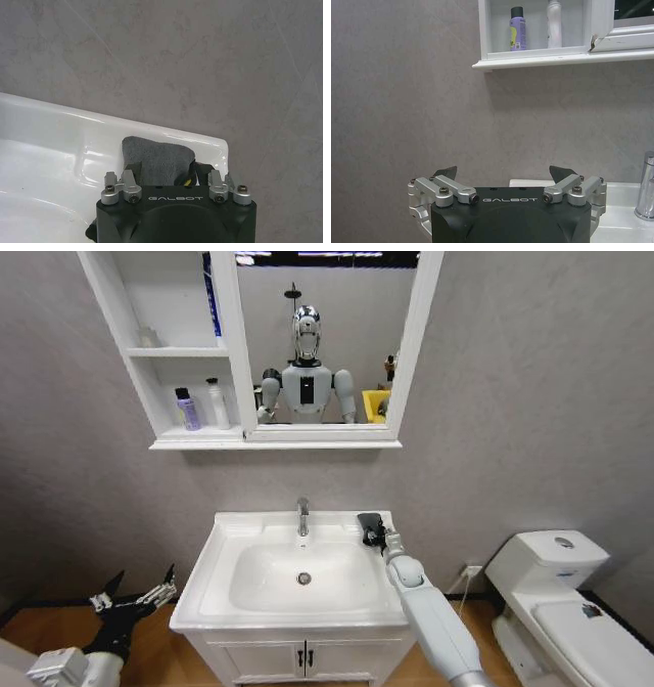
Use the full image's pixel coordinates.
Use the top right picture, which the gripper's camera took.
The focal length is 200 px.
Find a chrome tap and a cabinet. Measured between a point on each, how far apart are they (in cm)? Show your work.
Chrome tap: pixel (646, 187), depth ≈ 54.2 cm
Cabinet: pixel (533, 60), depth ≈ 49.9 cm
Gap in the image plane ≈ 46.2 cm
Depth gap = 54.2 - 49.9 = 4.3 cm
Straight-line distance = sqrt(gap in the image plane^2 + depth gap^2) = sqrt(46.2^2 + 4.3^2) = 46.4 cm
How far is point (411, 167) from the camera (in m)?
0.776
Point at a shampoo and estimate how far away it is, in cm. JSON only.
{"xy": [517, 28], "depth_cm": 54.3}
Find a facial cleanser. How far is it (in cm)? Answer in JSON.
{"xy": [554, 25], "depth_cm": 53.2}
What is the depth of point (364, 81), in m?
0.745
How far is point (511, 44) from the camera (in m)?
0.566
